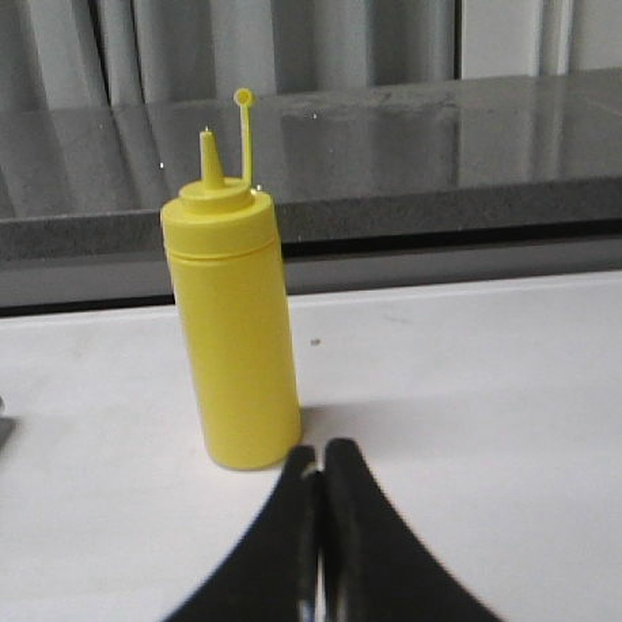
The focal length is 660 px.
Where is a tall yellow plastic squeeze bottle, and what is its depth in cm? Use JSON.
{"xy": [222, 241], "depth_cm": 32.9}
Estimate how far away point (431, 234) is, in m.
0.597
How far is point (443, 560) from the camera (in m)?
0.324
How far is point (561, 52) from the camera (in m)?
1.040
